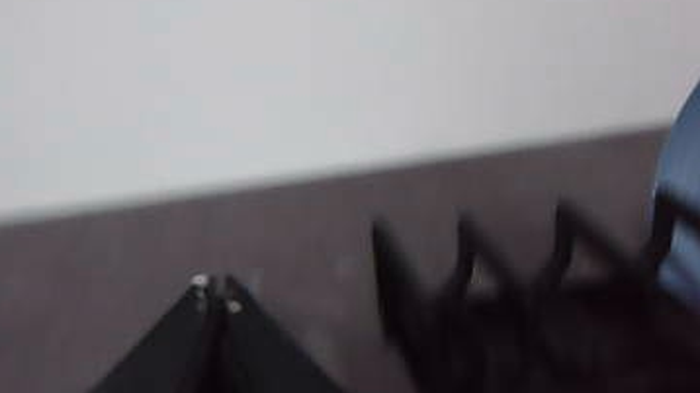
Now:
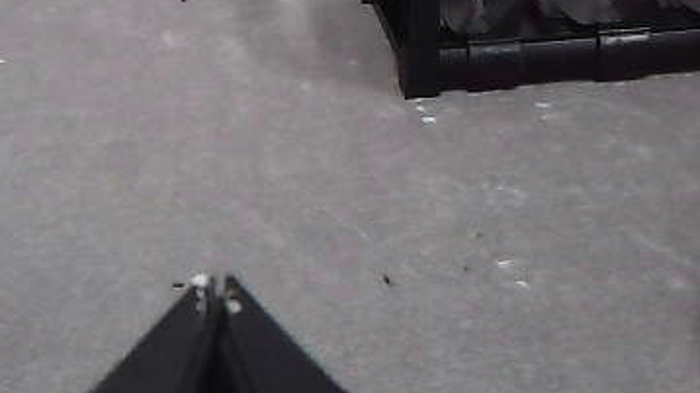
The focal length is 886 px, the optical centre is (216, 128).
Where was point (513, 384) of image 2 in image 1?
out of view
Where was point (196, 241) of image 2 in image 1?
out of view
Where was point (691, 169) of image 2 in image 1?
out of view
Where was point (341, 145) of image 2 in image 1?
out of view
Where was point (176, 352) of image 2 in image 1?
on the gripper
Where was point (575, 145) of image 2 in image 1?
out of view
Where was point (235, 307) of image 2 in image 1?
on the gripper
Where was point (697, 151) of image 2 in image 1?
out of view
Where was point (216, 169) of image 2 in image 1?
out of view
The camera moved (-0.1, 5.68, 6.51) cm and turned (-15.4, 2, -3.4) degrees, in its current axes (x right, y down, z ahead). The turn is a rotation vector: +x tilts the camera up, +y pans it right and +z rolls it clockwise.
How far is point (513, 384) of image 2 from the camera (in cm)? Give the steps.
Match in image 1: out of view, so can't triangulate
Depth by eye ≈ 26.5 cm
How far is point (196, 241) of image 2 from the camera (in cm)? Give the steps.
Match in image 1: out of view, so can't triangulate
Depth by eye ≈ 32.7 cm
